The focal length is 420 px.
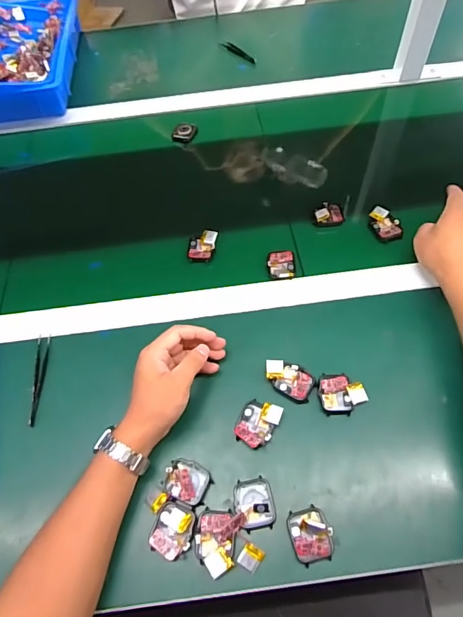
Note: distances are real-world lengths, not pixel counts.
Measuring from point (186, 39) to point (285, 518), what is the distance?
3.178 ft

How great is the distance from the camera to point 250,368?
49.7cm

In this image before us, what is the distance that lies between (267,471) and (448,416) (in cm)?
20.0

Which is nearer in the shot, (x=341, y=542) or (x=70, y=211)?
(x=341, y=542)

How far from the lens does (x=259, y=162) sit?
125.3cm

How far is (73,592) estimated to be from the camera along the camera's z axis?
35.4cm

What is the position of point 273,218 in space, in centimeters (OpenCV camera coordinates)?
(14.0, -29.7, 140.2)

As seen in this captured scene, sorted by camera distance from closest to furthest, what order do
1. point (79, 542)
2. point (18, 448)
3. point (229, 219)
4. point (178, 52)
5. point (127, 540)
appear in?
point (79, 542) < point (127, 540) < point (18, 448) < point (178, 52) < point (229, 219)

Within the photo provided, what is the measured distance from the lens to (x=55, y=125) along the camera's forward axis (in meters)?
0.769

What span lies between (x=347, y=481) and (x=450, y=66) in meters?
0.739

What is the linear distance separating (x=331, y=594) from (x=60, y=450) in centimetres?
38.4

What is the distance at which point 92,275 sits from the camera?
23.15 inches

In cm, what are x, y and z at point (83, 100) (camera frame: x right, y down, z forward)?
(-27.8, -39.1, 79.6)

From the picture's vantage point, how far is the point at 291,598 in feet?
1.747

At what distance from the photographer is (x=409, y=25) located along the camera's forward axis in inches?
27.48

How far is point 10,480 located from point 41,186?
870 millimetres

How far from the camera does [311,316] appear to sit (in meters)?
0.518

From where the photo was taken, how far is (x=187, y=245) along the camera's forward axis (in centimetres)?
59.0

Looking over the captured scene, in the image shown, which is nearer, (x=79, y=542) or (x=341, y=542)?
(x=79, y=542)

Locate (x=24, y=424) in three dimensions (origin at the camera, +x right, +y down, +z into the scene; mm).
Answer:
(-231, 130, 475)

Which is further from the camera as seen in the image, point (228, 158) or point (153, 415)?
point (228, 158)

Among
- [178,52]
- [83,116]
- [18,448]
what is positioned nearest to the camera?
[18,448]

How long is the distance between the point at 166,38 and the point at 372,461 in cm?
94.5
